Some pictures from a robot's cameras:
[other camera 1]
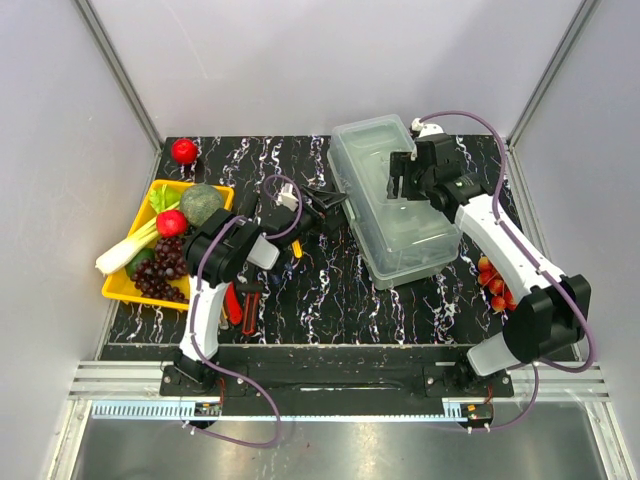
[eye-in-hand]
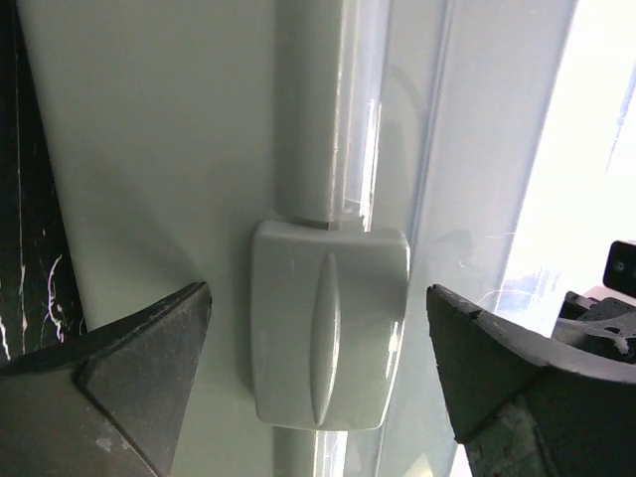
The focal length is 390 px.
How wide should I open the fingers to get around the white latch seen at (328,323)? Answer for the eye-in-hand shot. 55 millimeters
